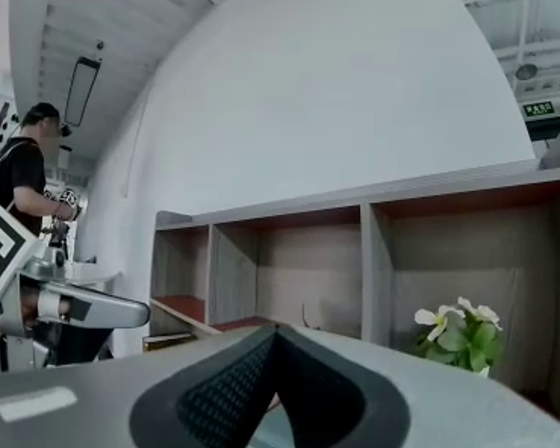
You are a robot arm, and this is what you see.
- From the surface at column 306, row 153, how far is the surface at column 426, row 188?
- 317 mm
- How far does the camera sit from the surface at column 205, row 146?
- 785 mm
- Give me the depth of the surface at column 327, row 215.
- 337 mm
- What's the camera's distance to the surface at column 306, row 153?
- 493 mm
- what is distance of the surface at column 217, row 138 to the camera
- 740 mm
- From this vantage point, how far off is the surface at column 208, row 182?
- 736 mm
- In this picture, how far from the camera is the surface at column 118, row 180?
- 1700 mm
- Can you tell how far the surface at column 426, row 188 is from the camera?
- 216 mm
